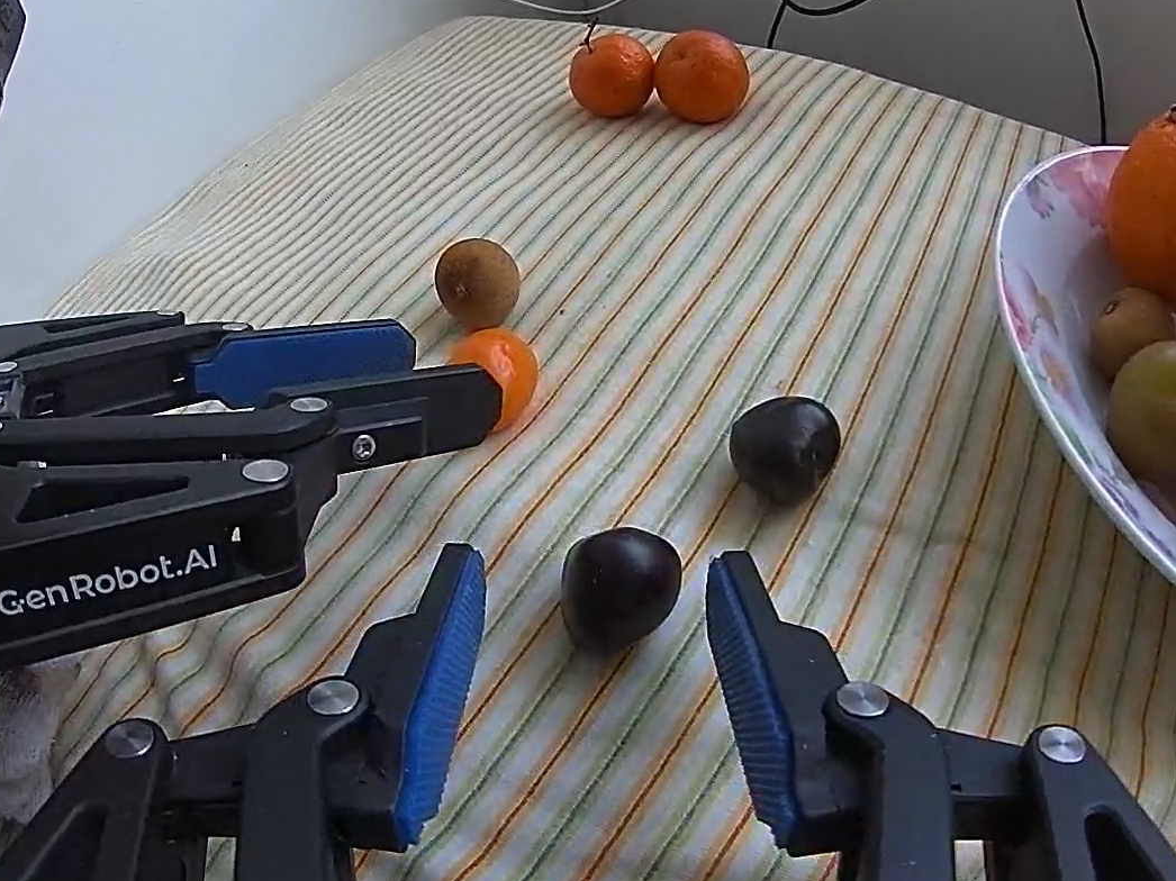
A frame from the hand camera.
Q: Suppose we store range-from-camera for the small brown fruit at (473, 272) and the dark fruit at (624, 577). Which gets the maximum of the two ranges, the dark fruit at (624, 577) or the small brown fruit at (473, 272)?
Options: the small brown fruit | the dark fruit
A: the small brown fruit
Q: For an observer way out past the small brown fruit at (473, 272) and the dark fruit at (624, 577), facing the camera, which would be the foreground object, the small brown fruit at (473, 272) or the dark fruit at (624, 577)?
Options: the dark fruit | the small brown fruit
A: the small brown fruit
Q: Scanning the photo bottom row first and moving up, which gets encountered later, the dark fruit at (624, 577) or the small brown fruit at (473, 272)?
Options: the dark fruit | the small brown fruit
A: the small brown fruit
